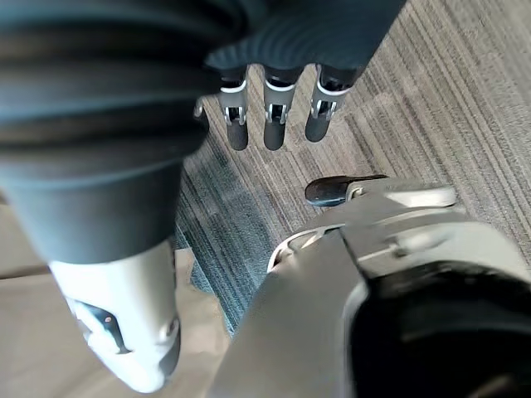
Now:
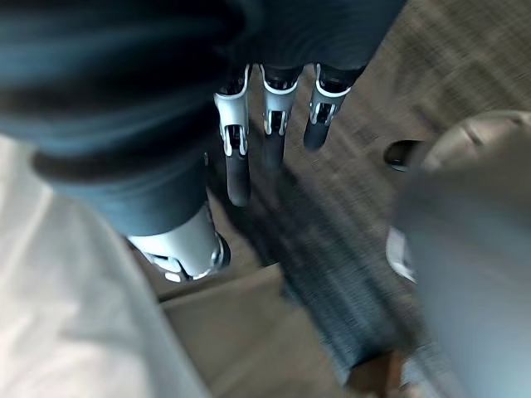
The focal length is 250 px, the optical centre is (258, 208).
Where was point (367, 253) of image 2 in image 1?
hidden
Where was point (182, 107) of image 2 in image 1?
on the gripper
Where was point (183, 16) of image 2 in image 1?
on the gripper
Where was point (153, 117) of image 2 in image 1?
on the gripper
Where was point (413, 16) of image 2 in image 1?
hidden
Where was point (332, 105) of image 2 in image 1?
on the gripper
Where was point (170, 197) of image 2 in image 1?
on the gripper
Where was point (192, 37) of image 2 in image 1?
on the gripper
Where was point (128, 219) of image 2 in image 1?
on the gripper
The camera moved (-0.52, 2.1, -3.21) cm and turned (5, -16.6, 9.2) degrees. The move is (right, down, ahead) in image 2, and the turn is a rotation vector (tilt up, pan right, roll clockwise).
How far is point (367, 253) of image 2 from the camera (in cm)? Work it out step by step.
Match in image 1: hidden, so can't triangulate
Depth by eye ≈ 64.2 cm
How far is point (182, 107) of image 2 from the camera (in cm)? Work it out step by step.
Match in image 1: it moves with the camera, so can't triangulate
Depth by eye ≈ 5.4 cm
